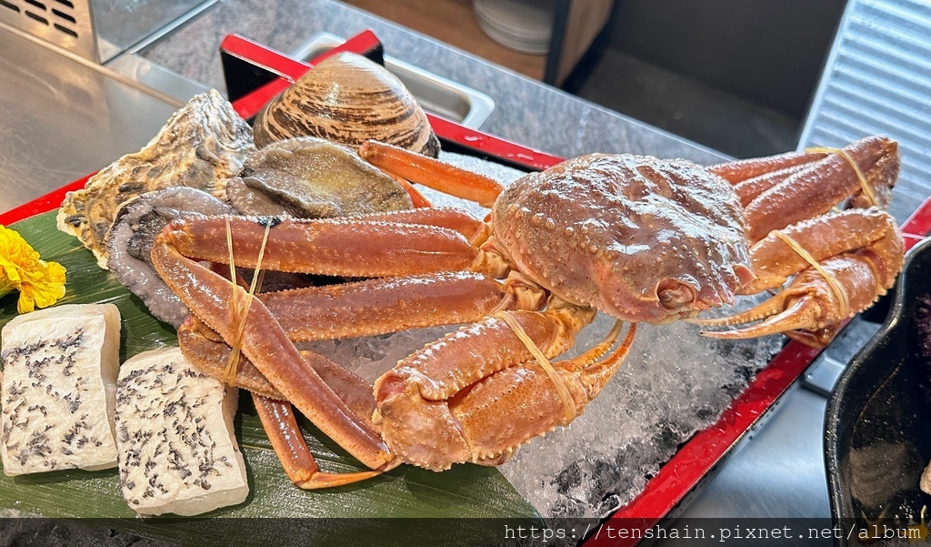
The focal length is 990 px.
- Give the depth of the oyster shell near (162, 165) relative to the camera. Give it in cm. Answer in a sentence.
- The oyster shell near (162, 165) has a depth from the camera of 57.3 cm.
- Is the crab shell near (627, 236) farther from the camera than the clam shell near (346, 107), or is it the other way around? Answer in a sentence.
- Seen from the camera, of the crab shell near (627, 236) and the clam shell near (346, 107) the further one is the clam shell.
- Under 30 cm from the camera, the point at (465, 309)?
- nope
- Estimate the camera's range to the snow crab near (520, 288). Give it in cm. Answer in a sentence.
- The range from the camera to the snow crab near (520, 288) is 53.2 cm.
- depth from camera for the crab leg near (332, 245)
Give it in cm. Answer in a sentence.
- From where the picture was taken, the crab leg near (332, 245) is about 50.6 cm away.
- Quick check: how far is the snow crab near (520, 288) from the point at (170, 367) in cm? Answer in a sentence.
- Measured point to point, the snow crab near (520, 288) and the point at (170, 367) are 18.6 cm apart.
